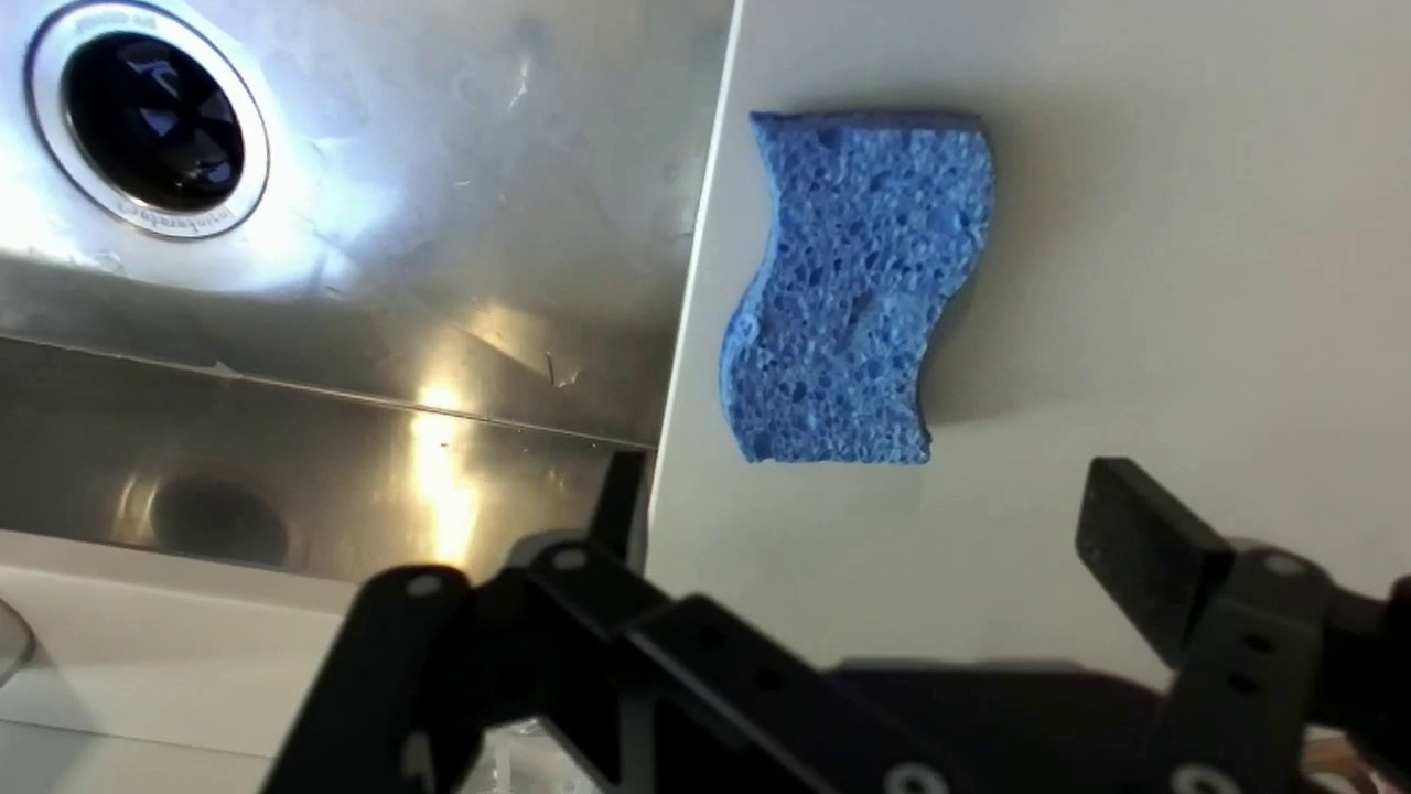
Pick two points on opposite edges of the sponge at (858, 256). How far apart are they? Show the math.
Real span ≈ 10.5 cm
Edges: (832, 461), (878, 112)
Apparent span = √((878 − 832)² + (461 − 112)²) = 352 px
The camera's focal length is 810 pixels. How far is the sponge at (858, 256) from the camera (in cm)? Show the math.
Distance from the camera = focal length × real span / apparent span = 810 × 10.5 / 352 = 24.2 cm
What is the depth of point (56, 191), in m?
0.428
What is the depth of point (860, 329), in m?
0.244
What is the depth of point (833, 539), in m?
0.306
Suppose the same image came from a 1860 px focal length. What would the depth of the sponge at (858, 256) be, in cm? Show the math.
Distance from the camera = focal length × real span / apparent span = 1860 × 10.5 / 352 = 55.5 cm
